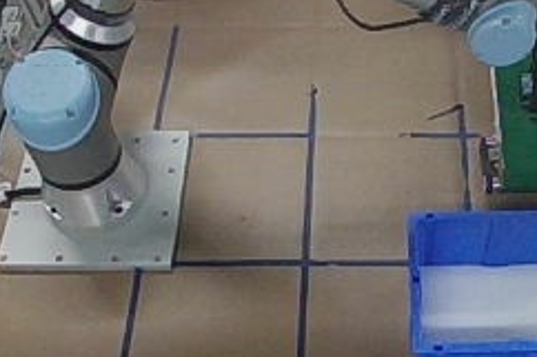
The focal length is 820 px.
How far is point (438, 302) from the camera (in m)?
1.115
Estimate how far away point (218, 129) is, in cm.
130.7
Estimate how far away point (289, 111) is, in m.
1.321
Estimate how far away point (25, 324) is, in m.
1.131
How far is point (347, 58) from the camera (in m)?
1.383
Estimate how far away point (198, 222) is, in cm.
121.9
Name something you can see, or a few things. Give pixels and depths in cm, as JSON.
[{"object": "white foam pad right bin", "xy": [462, 302], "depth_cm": 111.4}]
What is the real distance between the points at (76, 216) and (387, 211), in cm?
44.7
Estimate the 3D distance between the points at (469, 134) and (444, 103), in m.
0.076
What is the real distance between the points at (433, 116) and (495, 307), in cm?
37.5
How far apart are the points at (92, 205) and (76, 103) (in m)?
0.174
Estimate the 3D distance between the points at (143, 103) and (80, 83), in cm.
30.7
